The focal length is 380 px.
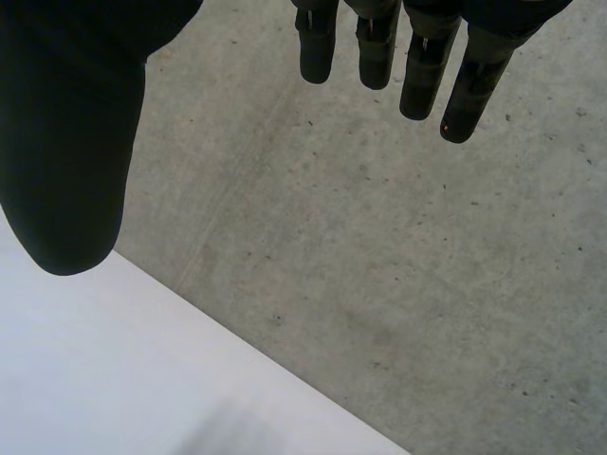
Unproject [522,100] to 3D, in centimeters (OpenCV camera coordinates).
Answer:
(36.8, -20.7, 61.5)

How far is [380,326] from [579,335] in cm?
32.4

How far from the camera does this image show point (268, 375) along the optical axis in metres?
0.673

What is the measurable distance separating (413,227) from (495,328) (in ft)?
0.732

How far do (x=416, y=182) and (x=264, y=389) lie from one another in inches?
17.50

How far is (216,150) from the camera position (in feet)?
2.395

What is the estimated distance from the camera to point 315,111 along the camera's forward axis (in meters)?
0.688

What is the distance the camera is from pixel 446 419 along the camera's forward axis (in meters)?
0.666

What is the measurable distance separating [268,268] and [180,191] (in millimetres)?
237

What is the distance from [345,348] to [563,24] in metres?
0.657

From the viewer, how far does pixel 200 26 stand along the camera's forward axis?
72.2 centimetres

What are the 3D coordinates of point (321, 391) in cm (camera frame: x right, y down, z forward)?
(4.0, 31.8, 70.9)

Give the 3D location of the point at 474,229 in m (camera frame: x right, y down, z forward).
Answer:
(0.301, 0.009, 0.642)

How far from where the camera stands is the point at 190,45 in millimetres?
729

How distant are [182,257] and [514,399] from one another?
26.14 inches

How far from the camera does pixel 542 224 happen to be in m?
0.618

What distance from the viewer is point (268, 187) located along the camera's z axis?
713 millimetres

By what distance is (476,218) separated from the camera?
640 millimetres
